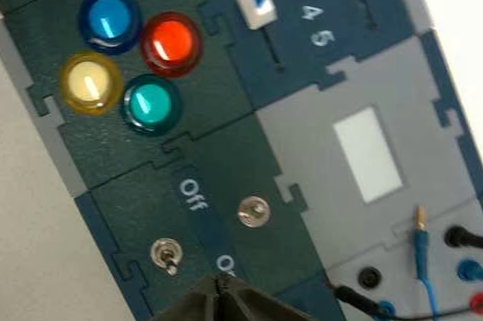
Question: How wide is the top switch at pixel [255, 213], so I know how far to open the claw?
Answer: About 1.8 centimetres.

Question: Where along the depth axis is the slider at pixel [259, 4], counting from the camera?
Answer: About 20.8 centimetres.

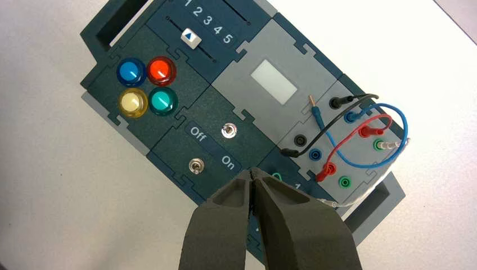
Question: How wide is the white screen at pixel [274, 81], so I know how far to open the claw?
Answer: About 2.5 centimetres.

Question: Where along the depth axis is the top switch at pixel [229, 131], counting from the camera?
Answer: About 26.3 centimetres.

